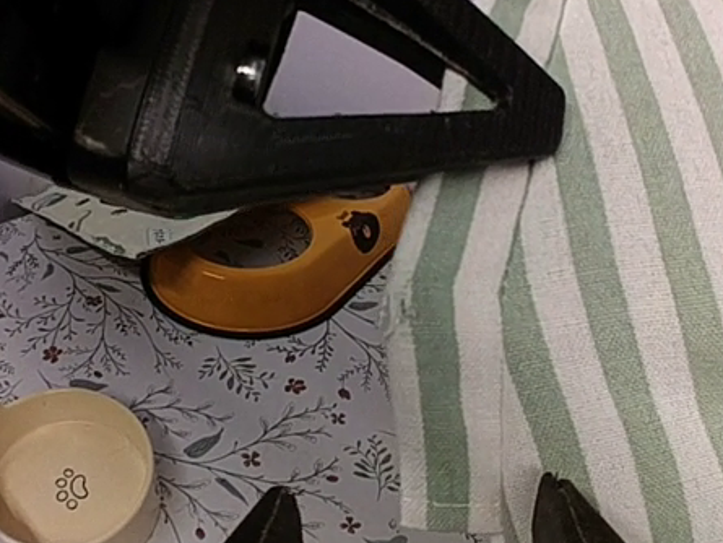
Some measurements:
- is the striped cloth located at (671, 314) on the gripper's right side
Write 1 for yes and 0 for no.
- 1
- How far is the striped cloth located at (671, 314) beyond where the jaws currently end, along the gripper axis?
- 0.6 in or so.
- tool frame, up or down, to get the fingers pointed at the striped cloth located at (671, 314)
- It's up.
